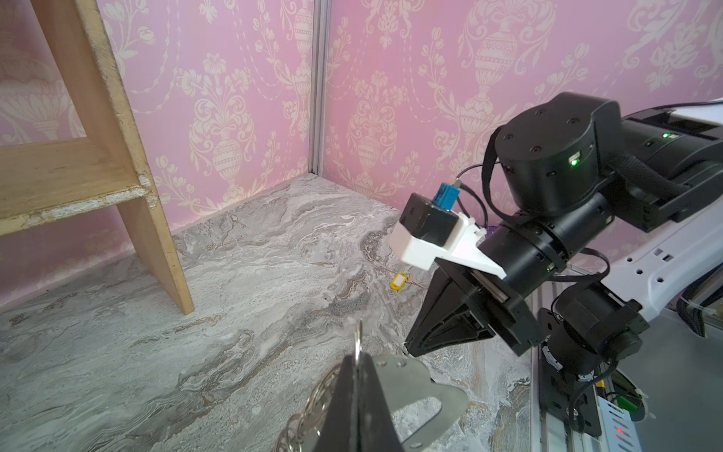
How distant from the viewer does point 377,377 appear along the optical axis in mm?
79

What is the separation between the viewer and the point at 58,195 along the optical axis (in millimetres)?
255

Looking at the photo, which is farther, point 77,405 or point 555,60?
point 555,60

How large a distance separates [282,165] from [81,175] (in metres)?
0.55

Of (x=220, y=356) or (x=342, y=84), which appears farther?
(x=342, y=84)

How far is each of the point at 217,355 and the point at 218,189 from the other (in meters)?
0.42

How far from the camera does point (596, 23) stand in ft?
1.56

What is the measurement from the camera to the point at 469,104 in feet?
2.07

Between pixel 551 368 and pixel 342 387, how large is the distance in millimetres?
478

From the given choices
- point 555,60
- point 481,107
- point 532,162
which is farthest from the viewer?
point 481,107

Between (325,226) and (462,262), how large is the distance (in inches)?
18.84

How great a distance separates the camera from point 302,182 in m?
0.83

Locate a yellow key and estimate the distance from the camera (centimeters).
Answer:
(398, 281), 51.7 centimeters

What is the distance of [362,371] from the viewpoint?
3.22 inches

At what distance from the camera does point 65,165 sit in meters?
0.30

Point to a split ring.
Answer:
(358,338)

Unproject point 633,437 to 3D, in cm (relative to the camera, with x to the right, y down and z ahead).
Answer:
(37.2, 27.3, 34.2)

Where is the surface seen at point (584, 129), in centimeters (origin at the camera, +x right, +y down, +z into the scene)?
(14.3, -5.5, 16.0)

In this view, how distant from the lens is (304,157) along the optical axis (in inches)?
35.16
